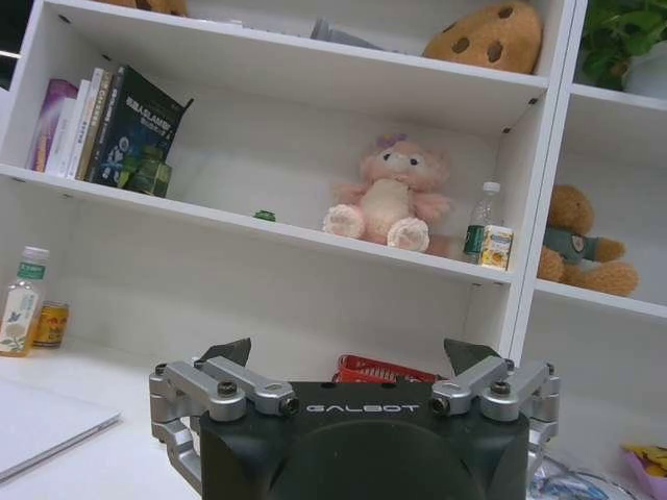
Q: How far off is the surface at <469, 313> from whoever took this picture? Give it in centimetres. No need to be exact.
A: 89 centimetres
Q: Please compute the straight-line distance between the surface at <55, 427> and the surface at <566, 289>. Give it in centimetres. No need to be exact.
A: 77 centimetres
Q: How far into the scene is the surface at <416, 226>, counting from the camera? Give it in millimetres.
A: 709 millimetres
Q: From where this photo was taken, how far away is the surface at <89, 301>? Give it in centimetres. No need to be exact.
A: 98 centimetres
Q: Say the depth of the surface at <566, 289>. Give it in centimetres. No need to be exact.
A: 67 centimetres
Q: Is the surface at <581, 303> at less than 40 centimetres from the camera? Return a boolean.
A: false
